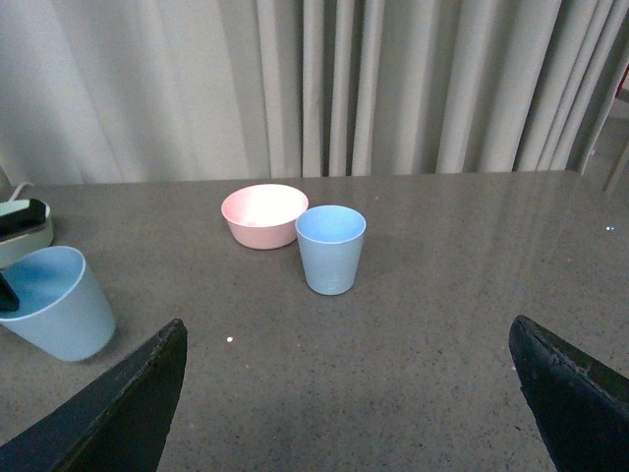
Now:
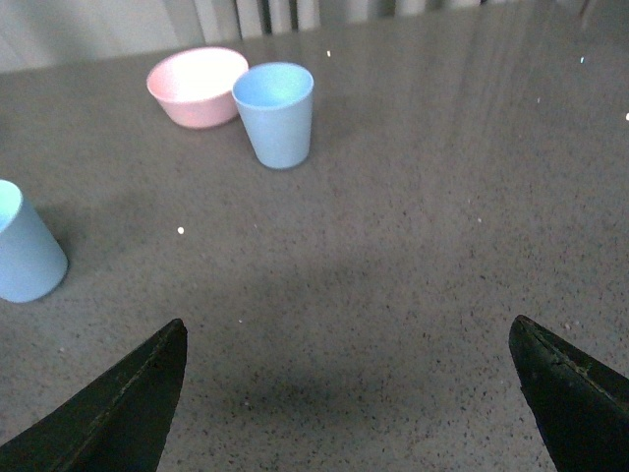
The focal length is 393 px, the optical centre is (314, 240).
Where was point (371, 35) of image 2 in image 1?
[414, 187]
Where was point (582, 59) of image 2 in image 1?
[608, 228]
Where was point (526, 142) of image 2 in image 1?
[558, 297]
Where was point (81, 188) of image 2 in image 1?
[147, 288]
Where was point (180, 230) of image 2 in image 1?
[229, 339]
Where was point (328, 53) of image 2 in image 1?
[376, 198]
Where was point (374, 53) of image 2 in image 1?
[417, 202]
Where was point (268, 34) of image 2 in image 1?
[325, 176]
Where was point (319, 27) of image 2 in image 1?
[370, 175]
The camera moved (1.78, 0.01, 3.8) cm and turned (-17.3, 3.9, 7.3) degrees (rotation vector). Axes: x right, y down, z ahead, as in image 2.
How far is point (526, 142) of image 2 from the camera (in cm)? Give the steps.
Same point in image 1: (558, 297)
Lens distortion: small
With the camera's turn undone = (558, 297) rotated by (17.3, -3.9, -7.3) degrees = (523, 149)
Shift in y = 149 − 142 = 7 px, too small to triangulate
Depth by eye ≈ 41.4 cm
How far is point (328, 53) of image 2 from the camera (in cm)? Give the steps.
Same point in image 1: (376, 198)
Lens distortion: small
With the camera's turn undone = (376, 198) rotated by (17.3, -3.9, -7.3) degrees = (339, 64)
Shift in x = 339 − 328 = 11 px
Pixels from centre = 339 − 314 = 25 px
Depth = (focal length × move right − pixels from centre × move ahead) / shift = (393 × 1.78 − 25 × 3.8) / 11 = (699.54 − 95) / 11 = 604.54 / 11 = 55.0 cm
